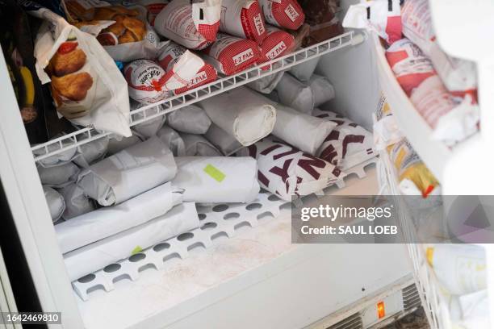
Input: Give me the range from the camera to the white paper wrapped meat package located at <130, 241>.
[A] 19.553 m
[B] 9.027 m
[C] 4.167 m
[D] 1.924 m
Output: D
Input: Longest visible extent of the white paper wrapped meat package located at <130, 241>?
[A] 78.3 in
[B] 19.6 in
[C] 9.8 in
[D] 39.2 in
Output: C
